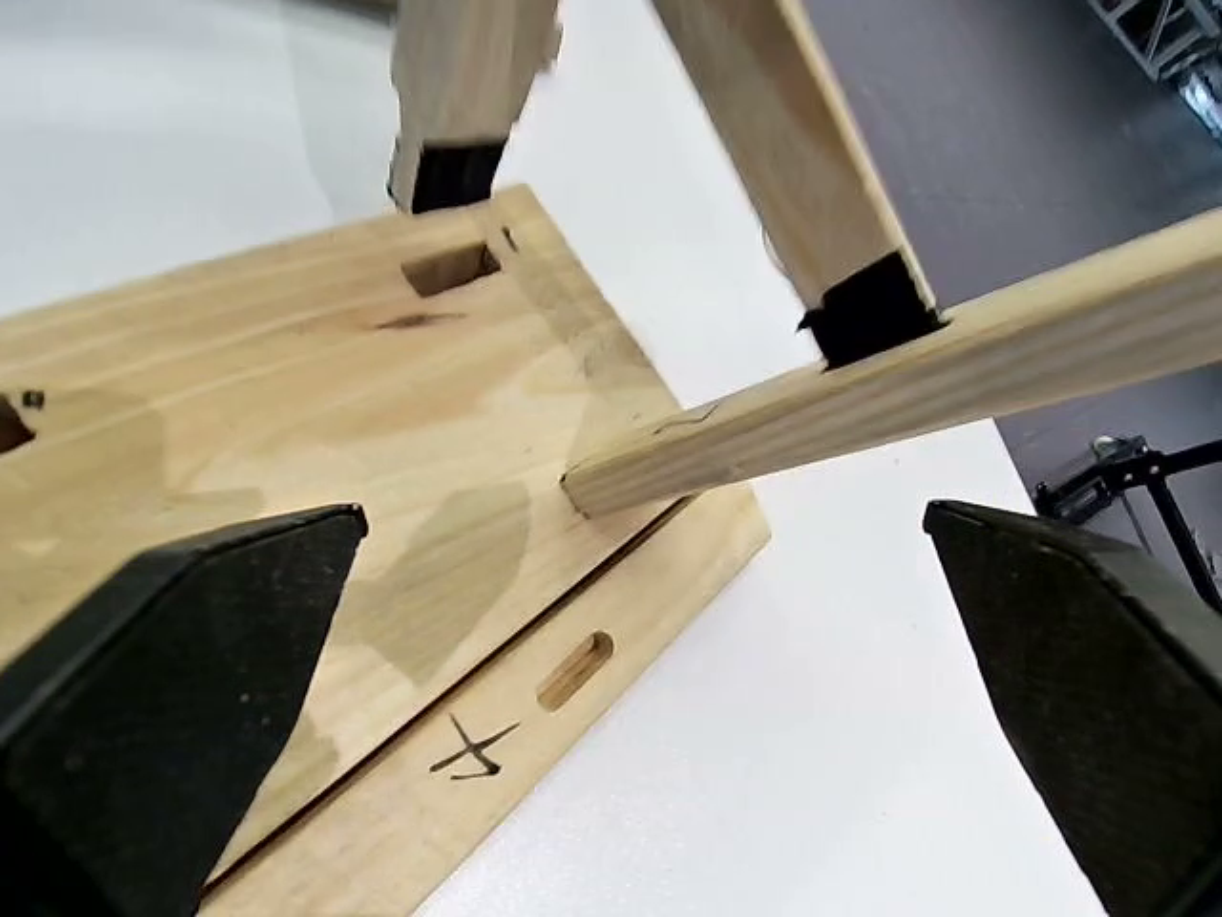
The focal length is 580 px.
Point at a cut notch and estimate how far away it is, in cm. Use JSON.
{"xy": [443, 272], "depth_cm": 21.0}
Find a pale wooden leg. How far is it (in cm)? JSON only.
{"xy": [1131, 314], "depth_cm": 9.6}
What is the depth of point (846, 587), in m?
0.304
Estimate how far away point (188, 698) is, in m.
0.060
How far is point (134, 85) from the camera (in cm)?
19.9
